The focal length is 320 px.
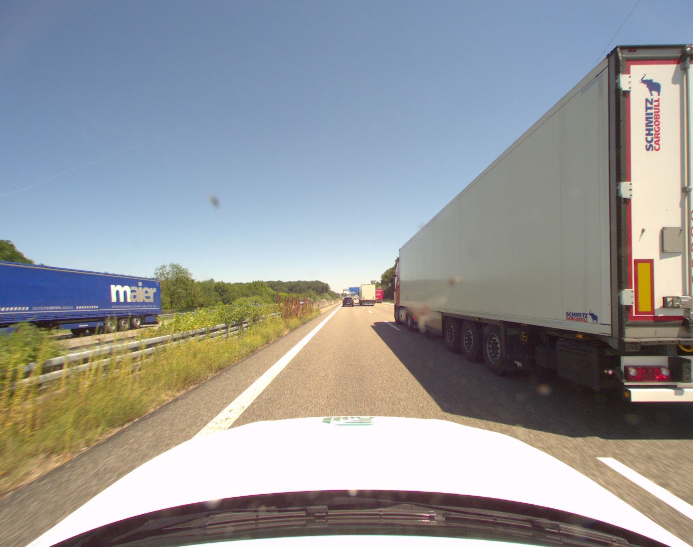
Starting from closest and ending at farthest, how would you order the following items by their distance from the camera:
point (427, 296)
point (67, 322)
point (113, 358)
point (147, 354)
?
point (113, 358) < point (147, 354) < point (427, 296) < point (67, 322)

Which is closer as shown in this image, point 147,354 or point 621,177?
point 621,177

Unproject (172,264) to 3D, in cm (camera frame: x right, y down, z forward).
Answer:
(-4134, -192, 7644)

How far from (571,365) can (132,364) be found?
707 cm

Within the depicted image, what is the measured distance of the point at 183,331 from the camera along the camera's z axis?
25.7 feet

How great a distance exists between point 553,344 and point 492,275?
182 cm

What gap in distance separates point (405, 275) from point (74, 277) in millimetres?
19134

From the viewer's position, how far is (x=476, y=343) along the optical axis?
23.5 ft

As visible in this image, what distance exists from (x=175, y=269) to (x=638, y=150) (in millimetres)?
85396

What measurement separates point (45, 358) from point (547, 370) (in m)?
6.38

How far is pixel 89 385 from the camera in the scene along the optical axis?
443cm

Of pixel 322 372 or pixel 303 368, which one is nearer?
pixel 322 372

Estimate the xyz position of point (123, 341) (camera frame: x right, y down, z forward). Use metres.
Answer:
(-4.53, 1.38, 6.41)

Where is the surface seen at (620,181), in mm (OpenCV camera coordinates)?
(2737, -896, 3284)

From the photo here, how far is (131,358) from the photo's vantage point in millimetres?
5536

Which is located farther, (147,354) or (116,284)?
(116,284)

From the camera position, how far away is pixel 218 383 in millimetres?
5529

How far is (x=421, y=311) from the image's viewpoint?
13.0m

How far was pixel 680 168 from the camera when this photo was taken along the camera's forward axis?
2.71 meters

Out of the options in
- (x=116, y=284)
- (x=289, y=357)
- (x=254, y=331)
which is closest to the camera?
(x=289, y=357)

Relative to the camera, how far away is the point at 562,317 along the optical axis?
4.08 metres

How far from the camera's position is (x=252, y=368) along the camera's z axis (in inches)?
269

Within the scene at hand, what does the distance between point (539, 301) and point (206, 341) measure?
7.10 m
